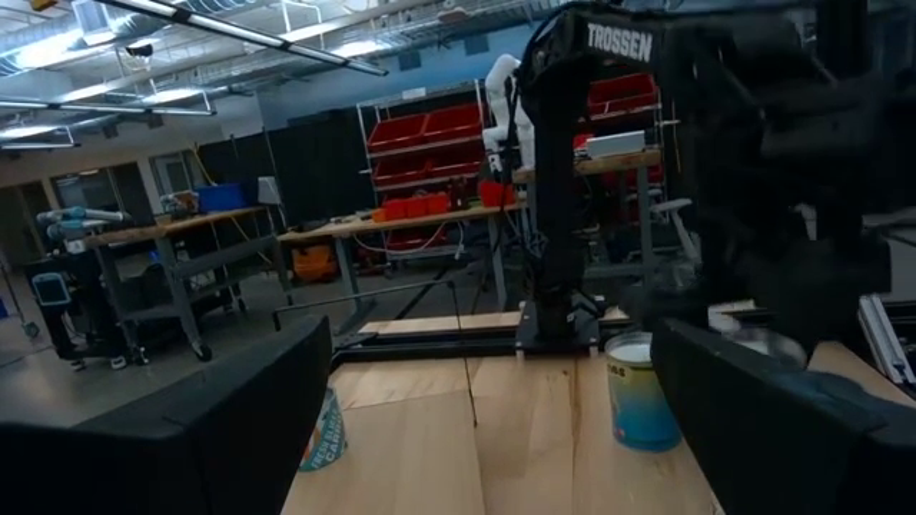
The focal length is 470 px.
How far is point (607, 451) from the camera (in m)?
0.469
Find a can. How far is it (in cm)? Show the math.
Location: (647, 431)
Endpoints: (618, 337), (651, 451)
Size in the image = √((651 − 618)² + (451 − 337)²) = 119 px
Actual size ≈ 11.4 cm
Distance = focal length × actual size / size in the image = 470 × 11.4 / 119 = 45.0 cm
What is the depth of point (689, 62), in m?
0.323
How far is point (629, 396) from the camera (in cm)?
44.8
